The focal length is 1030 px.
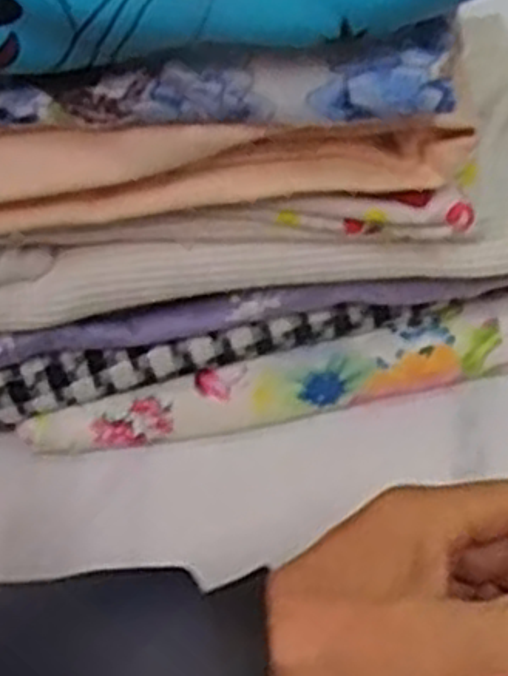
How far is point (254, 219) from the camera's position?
0.407 m

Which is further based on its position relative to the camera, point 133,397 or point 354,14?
point 133,397

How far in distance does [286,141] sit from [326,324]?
0.112 meters

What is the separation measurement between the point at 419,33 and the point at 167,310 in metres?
0.170

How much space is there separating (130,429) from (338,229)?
133mm

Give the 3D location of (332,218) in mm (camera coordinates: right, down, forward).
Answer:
(31, -47, 405)

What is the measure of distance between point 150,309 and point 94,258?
0.036 m

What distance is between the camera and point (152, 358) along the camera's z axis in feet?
1.488

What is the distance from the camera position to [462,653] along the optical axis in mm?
296

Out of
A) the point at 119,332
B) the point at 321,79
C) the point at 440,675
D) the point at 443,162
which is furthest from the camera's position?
the point at 119,332

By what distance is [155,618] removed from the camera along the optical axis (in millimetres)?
333

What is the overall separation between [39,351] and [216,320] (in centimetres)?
7.9

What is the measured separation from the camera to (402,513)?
33.3 cm

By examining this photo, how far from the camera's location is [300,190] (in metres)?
0.393

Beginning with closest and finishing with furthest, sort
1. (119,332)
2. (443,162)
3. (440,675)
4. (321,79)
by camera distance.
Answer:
(440,675)
(321,79)
(443,162)
(119,332)

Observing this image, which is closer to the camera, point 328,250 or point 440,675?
point 440,675

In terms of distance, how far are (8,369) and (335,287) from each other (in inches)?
5.79

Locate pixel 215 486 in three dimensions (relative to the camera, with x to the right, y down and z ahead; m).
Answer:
(-0.017, 0.065, 0.461)

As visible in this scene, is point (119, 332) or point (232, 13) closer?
point (232, 13)

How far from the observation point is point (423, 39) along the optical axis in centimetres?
33.3

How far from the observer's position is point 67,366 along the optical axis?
454 mm

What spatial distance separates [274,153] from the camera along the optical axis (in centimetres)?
38.1

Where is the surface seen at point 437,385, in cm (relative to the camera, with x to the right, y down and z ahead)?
(8.3, 2.1, 47.7)
